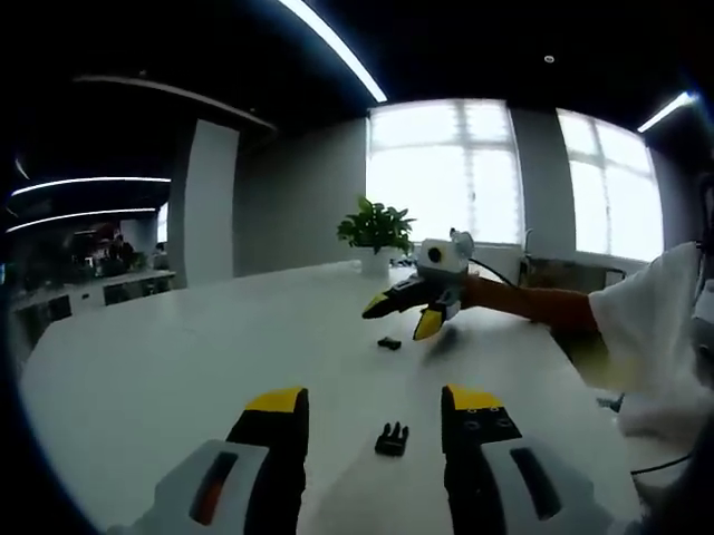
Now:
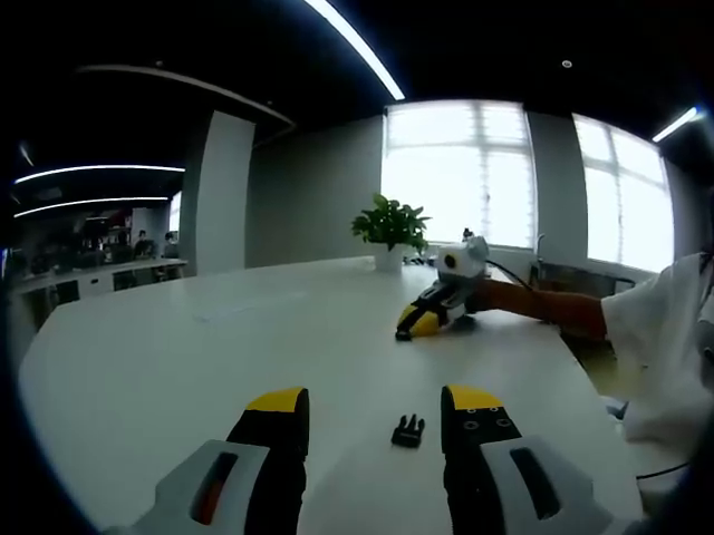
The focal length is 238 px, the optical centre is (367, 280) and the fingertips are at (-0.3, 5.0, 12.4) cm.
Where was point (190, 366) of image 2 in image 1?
[181, 377]
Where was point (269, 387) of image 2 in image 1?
[266, 388]
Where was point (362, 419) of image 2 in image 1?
[347, 427]
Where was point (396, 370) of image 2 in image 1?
[384, 375]
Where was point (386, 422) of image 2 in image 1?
[370, 432]
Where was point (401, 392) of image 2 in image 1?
[387, 397]
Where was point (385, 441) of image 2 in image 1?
[369, 450]
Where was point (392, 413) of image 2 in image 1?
[378, 419]
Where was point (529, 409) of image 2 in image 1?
[524, 410]
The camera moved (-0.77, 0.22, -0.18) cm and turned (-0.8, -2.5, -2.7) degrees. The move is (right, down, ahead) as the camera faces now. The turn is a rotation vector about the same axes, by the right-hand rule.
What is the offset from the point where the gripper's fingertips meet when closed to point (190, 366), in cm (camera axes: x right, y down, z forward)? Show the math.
Match in image 1: (181, 377)
Lens distortion: too large to triangulate
Estimated depth ≈ 20.0 cm
Right of the camera ≈ -20.1 cm
Down from the camera ≈ 9.7 cm
Offset = (right, down, depth) − fingertips = (-20.1, 9.7, 20.0) − (-0.3, 5.0, 12.4) = (-19.8, 4.7, 7.6) cm
Between the fingers? no
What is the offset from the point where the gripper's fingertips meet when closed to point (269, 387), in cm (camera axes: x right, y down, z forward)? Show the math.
Match in image 1: (266, 388)
Lens distortion: too large to triangulate
Estimated depth ≈ 19.4 cm
Right of the camera ≈ -9.3 cm
Down from the camera ≈ 10.1 cm
Offset = (right, down, depth) − fingertips = (-9.3, 10.1, 19.4) − (-0.3, 5.0, 12.4) = (-9.0, 5.1, 7.0) cm
Between the fingers? no
